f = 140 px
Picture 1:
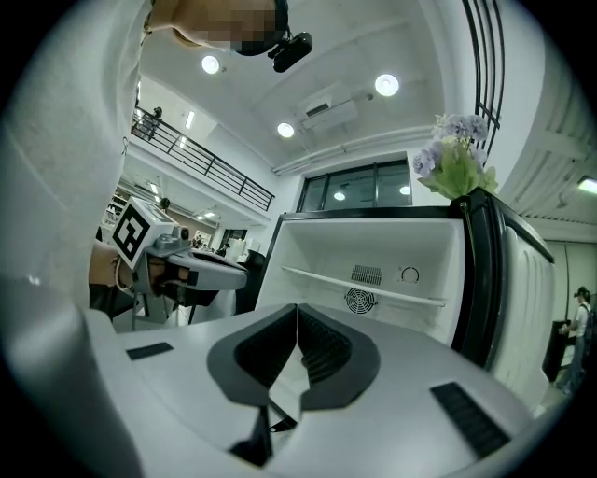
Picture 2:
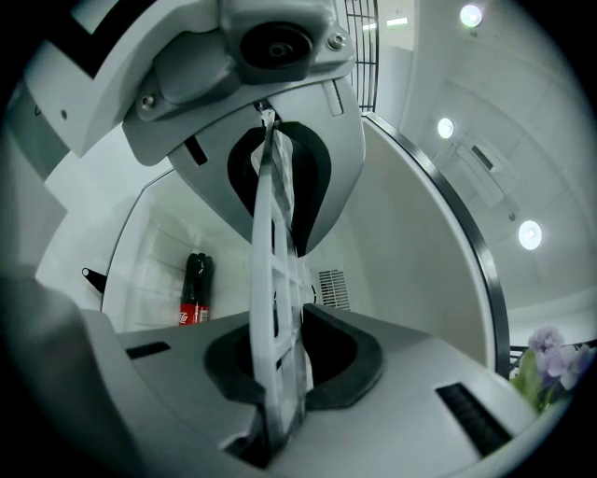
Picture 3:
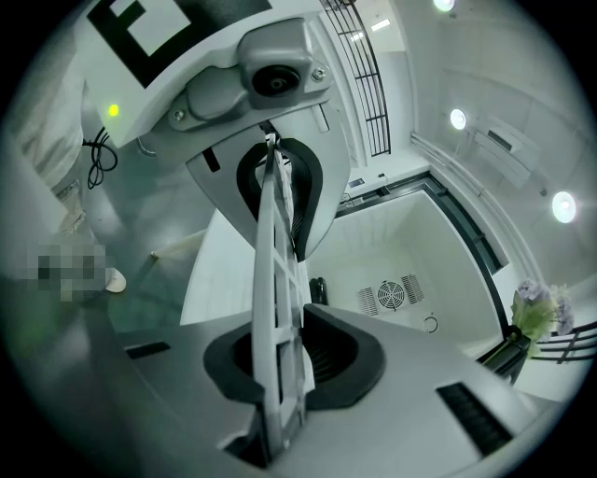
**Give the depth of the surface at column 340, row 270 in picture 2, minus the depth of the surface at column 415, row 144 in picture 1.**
-231 centimeters

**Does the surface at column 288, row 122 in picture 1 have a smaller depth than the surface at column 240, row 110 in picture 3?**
no

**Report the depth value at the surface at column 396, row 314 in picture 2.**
14 centimeters

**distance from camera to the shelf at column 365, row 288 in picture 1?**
24 centimeters

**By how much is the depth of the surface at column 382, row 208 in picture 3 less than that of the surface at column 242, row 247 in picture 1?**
455 centimeters

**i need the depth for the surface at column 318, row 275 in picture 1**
31 centimeters

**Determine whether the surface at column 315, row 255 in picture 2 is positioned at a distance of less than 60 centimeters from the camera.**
yes

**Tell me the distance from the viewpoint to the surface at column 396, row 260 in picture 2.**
14 centimeters

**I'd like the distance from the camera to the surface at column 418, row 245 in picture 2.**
10 centimeters

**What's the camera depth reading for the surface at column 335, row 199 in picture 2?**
8 centimeters

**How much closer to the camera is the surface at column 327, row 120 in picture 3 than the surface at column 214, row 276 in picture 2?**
24 centimeters

